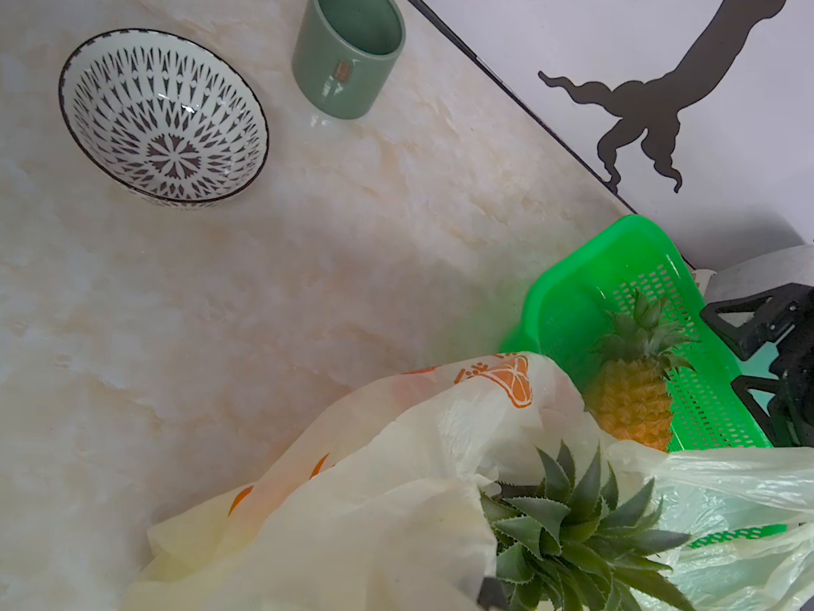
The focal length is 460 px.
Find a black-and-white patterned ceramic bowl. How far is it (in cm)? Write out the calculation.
Pixel: (165, 115)
Edge pixels: (116, 181), (210, 50)
Span in pixels = √((210 - 116)² + (181 - 50)²) = 161 px
Real span ≈ 10.7 cm
Depth = focal length × real span / span in pixels = 460 × 10.7 / 161 = 30.6 cm
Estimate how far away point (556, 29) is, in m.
0.531
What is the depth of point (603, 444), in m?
0.253
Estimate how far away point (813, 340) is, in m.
0.336
